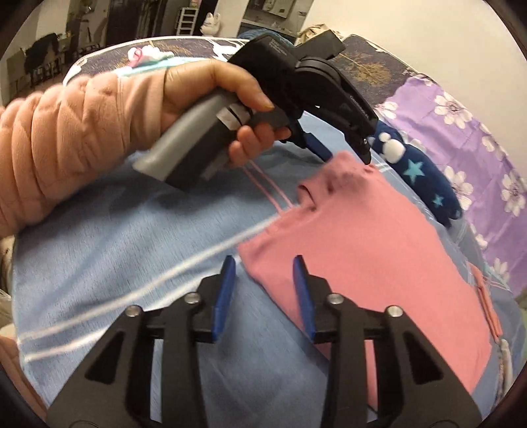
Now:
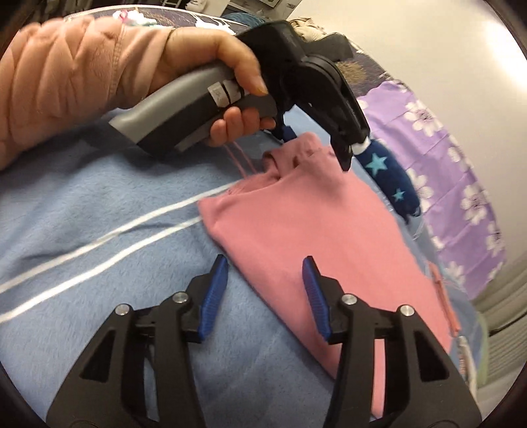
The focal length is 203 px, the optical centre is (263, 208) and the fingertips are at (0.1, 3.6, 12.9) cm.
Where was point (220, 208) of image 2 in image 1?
[258, 251]
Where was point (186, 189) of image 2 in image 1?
[223, 229]
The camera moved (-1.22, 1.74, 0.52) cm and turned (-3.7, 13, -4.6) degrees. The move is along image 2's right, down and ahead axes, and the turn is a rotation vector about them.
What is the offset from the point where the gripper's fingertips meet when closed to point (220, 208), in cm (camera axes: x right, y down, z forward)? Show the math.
In image 1: (258, 251)
Lens distortion: small
Without the rotation = (258, 251) rotated by (3.7, -13, 4.6) degrees = (208, 236)
Shift in y = 236 - 208 = 28 px
Pixels from centre = 236 - 208 = 28 px
Depth = (focal length * move down - pixels from centre * move ahead) / shift = (203 * 1.74 - 28 * 0.52) / 28 = (353.22 - 14.56) / 28 = 338.66 / 28 = 12.1 cm
Right of the camera = (x - centre x) * depth / focal length = (220 - 263) * 12.1 / 203 = -2.6 cm
Down from the camera = (y - centre y) * depth / focal length = (208 - 208) * 12.1 / 203 = 0.0 cm
From the fingertips = (right, down, depth) - fingertips = (-2.6, 0.0, 12.1) - (0.1, 3.6, 12.9) = (-2.7, -3.6, -0.8) cm
Would closing now pinch that exact spot? no
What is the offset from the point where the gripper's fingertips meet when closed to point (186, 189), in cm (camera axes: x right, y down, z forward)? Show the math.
In image 1: (223, 229)
Lens distortion: too large to triangulate
Depth by eye: about 12.3 cm
Right of the camera: about -4.9 cm
Down from the camera: about -1.2 cm
From the fingertips = (right, down, depth) - fingertips = (-4.9, -1.2, 12.3) - (0.1, 3.6, 12.9) = (-5.0, -4.8, -0.6) cm
Would closing now pinch that exact spot? no
